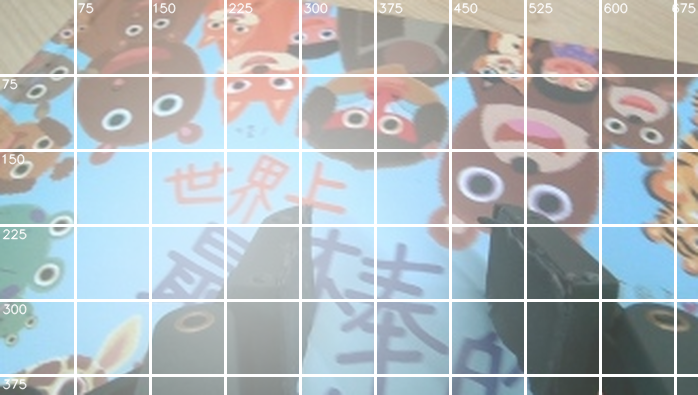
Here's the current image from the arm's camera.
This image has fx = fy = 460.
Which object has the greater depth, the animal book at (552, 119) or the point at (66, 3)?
Of the animal book at (552, 119) and the point at (66, 3), the more remote from the camera is the point at (66, 3).
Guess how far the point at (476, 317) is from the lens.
Seen from the camera, the point at (476, 317) lies at a depth of 10 centimeters.
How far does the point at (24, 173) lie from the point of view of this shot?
The estimated depth of the point at (24, 173) from the camera is 14 centimeters.
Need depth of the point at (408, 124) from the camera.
Measured from the camera, the point at (408, 124) is 14 centimeters away.
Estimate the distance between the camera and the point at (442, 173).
The z-distance from the camera to the point at (442, 173) is 13 centimeters.
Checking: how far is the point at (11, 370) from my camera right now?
From where the picture was taken, the point at (11, 370) is about 11 centimeters away.
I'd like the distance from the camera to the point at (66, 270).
As far as I can tell, the point at (66, 270) is 12 centimeters from the camera.
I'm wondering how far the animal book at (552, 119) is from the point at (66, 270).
The direct distance between the point at (66, 270) and the animal book at (552, 119) works out to 14 centimeters.
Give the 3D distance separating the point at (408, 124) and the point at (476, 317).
The distance of the point at (408, 124) from the point at (476, 317) is about 6 centimeters.
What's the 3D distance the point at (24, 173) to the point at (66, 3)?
distance from the point at (24, 173) to the point at (66, 3) is roughly 12 centimeters
